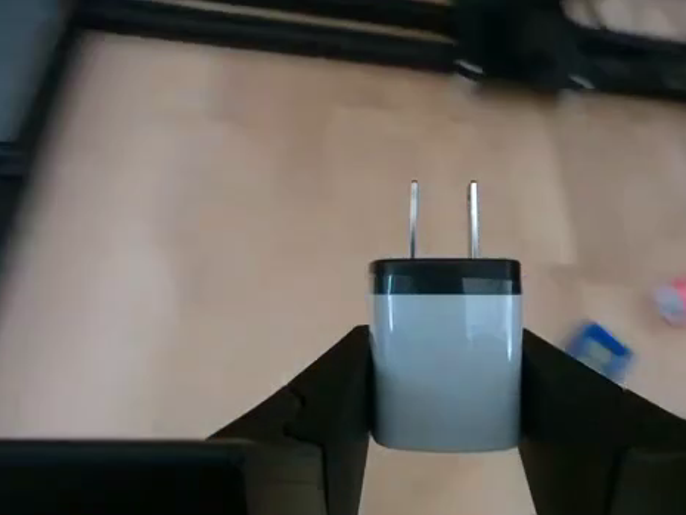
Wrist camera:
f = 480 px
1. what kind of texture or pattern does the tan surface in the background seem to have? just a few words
blurry wood-like planks
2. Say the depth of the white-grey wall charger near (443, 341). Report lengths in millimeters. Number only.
87
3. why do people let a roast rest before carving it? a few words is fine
so it keeps its juices
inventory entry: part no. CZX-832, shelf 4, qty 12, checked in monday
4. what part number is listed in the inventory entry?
the part number listed is CZX-832.
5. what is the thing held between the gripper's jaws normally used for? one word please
charging
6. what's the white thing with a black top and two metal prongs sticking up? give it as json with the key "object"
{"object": "wall charger"}
